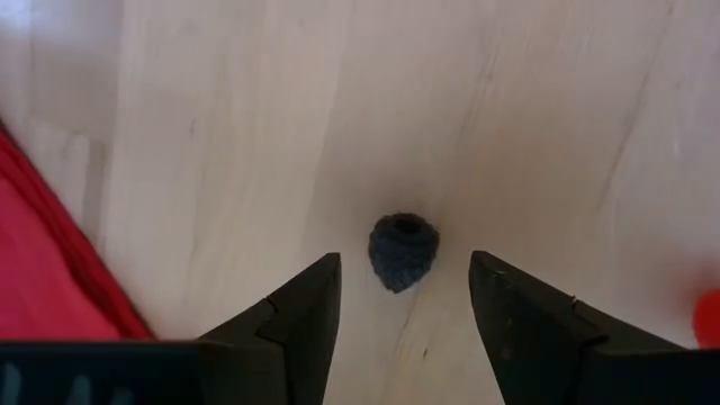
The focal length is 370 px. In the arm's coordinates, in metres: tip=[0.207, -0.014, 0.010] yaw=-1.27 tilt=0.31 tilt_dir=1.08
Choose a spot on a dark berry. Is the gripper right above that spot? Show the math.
Dark berry: at (402, 250)
Going straight down, the gripper lands at: (399, 263)
Error right in the image ≈ 0.001 m
Error up in the image ≈ 0.004 m
Image right, in the arm's axes = (cos(yaw), sin(yaw)) = (cos(-1.27), sin(-1.27)) = (0.296, -0.955)
Image up, in the arm's axes = (-sin(yaw), cos(yaw)) = (0.955, 0.296)
Move = error right × image right + error up × image up = 0.001 × (0.296, -0.955) + 0.004 × (0.955, 0.296) = (0.004, 0.000) m
Target = tip + move = (0.207, -0.014) + (0.004, 0.000) = (0.211, -0.014) m
Length of the move = √(0.004² + 0.000²) = 0.004 m
Lined up (within 0.02 m)? 0.004 < 0.02, so yes
